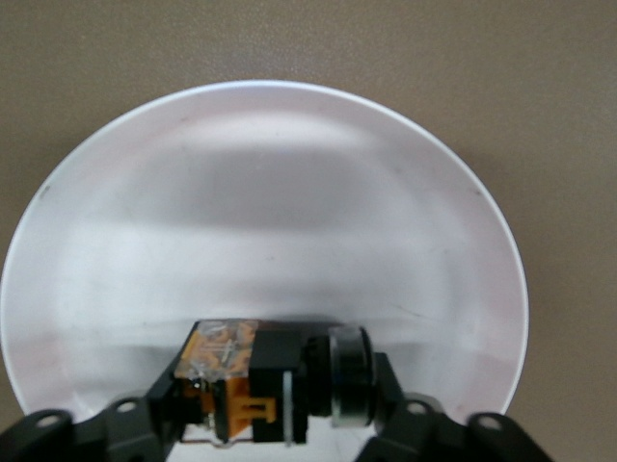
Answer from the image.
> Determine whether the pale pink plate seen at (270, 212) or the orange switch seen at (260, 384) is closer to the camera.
The orange switch
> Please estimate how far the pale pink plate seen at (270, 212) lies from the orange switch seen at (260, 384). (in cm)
6 cm
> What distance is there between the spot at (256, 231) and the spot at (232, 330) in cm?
4 cm
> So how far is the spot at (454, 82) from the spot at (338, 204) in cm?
6 cm
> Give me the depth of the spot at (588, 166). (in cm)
14 cm
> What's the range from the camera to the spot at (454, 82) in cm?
13 cm
